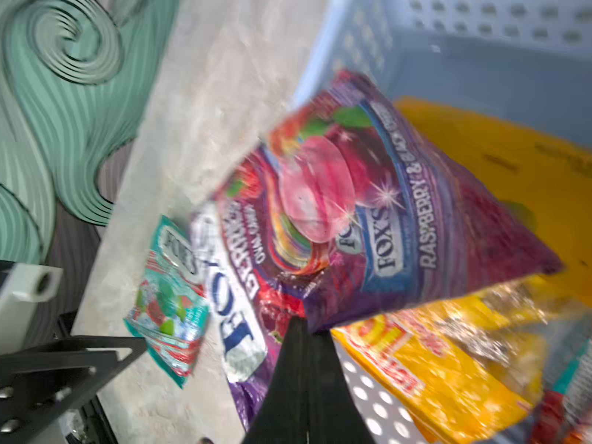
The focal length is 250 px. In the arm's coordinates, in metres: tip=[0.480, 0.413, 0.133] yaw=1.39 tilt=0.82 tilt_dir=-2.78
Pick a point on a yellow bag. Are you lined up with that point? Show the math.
Yellow bag: at (577, 196)
Where the gripper would land if it went straight down: (377, 320)
Error right in the image ≈ 0.113 m
Error up in the image ≈ 0.070 m
Image right, in the arm's axes = (cos(yaw), sin(yaw)) = (cos(1.39), sin(1.39)) = (0.180, 0.984)
Image up, in the arm's axes = (-sin(yaw), cos(yaw)) = (-0.984, 0.180)
Move = error right × image right + error up × image up = 0.113 × (0.180, 0.984) + 0.070 × (-0.984, 0.180) = (-0.049, 0.124) m
New position = tip + move = (0.480, 0.413) + (-0.049, 0.124) = (0.431, 0.537) m
Distance to move = √((-0.049)² + 0.124²) = 0.133 m
Lined up (within 0.02 m)? 0.133 ≥ 0.02, so no
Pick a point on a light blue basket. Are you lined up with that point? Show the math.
Light blue basket: at (545, 65)
Where the gripper would land if it went straight down: (377, 320)
Error right in the image ≈ 0.115 m
Error up in the image ≈ 0.151 m
Image right, in the arm's axes = (cos(yaw), sin(yaw)) = (cos(1.39), sin(1.39)) = (0.180, 0.984)
Image up, in the arm's axes = (-sin(yaw), cos(yaw)) = (-0.984, 0.180)
Move = error right × image right + error up × image up = 0.115 × (0.180, 0.984) + 0.151 × (-0.984, 0.180) = (-0.128, 0.140) m
New position = tip + move = (0.480, 0.413) + (-0.128, 0.140) = (0.352, 0.553) m
Distance to move = √((-0.128)² + 0.140²) = 0.190 m
Lined up (within 0.02 m)? 0.190 ≥ 0.02, so no
